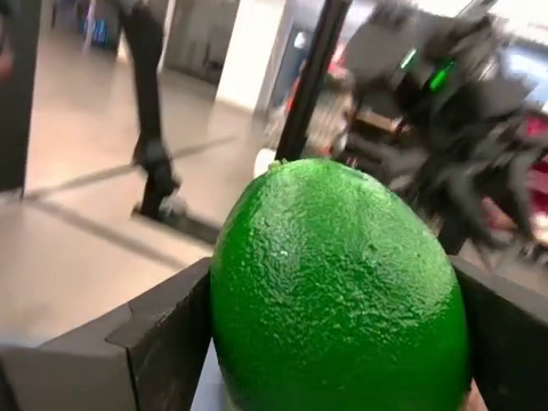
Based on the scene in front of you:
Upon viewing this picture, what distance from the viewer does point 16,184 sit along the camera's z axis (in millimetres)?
2192

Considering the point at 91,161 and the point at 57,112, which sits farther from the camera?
the point at 57,112

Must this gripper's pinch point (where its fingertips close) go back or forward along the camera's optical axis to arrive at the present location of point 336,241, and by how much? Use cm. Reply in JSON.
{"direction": "back", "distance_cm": 2.9}

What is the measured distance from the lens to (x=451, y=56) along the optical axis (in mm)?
334

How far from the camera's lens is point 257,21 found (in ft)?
16.668

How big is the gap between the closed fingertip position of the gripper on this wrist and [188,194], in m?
2.859

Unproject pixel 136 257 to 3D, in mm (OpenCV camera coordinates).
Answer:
(-743, 282, 2036)

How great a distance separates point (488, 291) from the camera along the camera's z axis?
79 millimetres

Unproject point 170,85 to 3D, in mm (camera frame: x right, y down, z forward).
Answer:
(-1513, -1773, 5514)

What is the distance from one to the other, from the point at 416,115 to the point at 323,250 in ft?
1.031

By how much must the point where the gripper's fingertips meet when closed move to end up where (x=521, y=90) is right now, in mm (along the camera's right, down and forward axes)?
(186, -113, 182)

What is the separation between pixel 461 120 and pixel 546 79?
187.41 inches

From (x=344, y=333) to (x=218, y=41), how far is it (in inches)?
227.91

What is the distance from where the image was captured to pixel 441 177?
0.304 meters

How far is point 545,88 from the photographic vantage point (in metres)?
3.916

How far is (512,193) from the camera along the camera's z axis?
318mm

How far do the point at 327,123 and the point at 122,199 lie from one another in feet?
4.983

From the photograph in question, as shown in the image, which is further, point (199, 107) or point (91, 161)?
point (199, 107)

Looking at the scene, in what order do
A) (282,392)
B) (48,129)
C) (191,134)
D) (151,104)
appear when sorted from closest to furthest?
1. (282,392)
2. (151,104)
3. (48,129)
4. (191,134)

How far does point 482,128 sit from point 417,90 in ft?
0.220

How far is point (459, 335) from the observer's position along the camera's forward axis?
7.9cm

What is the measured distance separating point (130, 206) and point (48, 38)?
14.132 feet

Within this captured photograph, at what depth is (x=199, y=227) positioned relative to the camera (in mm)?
805

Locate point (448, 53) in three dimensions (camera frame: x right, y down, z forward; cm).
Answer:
(16.3, -14.2, 33.6)

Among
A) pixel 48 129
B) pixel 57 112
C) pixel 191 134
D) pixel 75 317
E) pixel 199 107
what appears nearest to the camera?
pixel 75 317

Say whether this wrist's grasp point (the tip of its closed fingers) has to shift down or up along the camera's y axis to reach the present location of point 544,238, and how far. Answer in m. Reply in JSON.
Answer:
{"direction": "down", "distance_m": 0.183}

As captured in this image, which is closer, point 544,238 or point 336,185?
point 336,185
